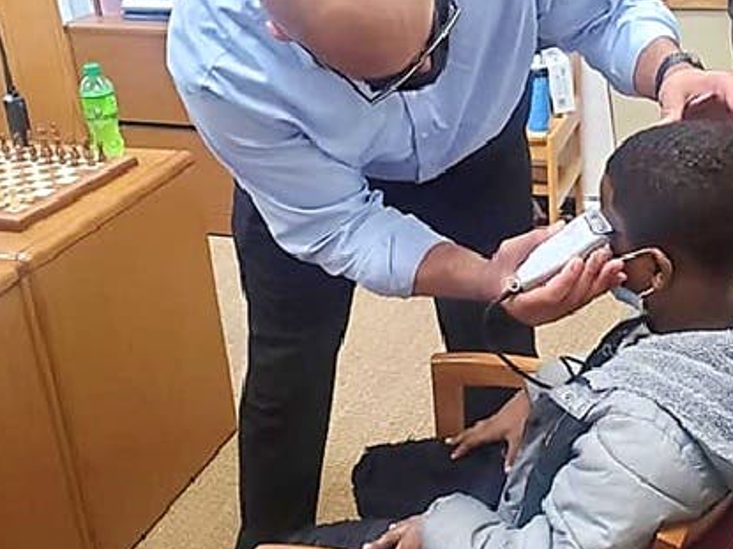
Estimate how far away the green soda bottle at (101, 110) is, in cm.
208.6
